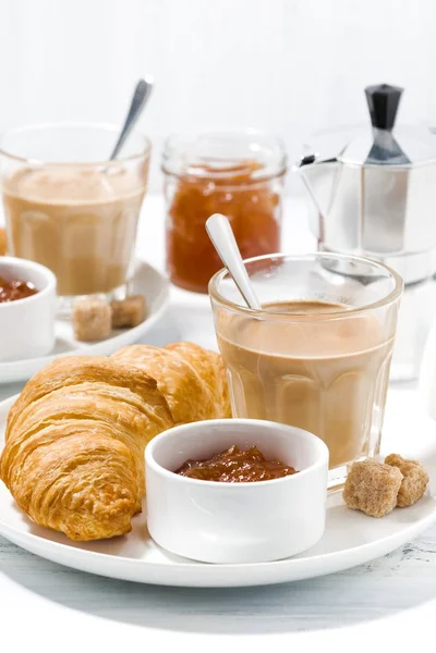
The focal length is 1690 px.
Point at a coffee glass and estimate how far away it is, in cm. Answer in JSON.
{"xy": [312, 348], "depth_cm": 70.3}
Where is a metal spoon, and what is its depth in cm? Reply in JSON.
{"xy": [231, 257], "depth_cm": 72.5}
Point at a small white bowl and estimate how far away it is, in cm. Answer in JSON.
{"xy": [237, 504], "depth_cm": 64.5}
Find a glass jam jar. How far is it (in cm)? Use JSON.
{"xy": [220, 191], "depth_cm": 99.2}
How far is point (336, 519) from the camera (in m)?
0.694
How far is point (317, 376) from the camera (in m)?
0.707
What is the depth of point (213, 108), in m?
1.366
